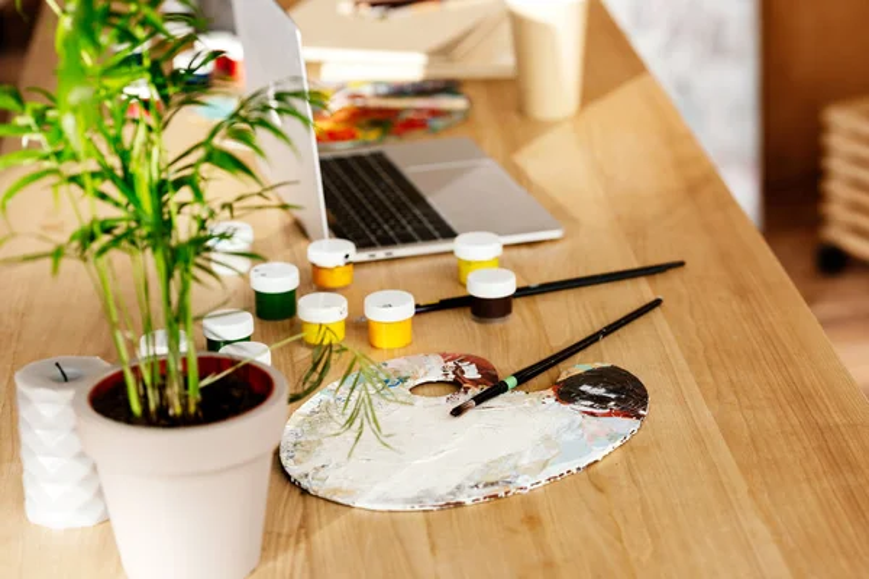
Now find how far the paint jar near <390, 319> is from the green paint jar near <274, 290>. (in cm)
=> Close to 10.7 centimetres.
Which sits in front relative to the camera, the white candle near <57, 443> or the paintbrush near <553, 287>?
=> The closer one is the white candle.
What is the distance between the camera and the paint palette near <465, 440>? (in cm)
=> I'd say 140.2 centimetres.
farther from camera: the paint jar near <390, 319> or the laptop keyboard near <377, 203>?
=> The laptop keyboard.
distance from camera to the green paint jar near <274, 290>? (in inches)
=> Roughly 62.4 inches from the viewpoint.
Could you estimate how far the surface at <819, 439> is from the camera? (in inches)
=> Roughly 55.5 inches from the viewpoint.
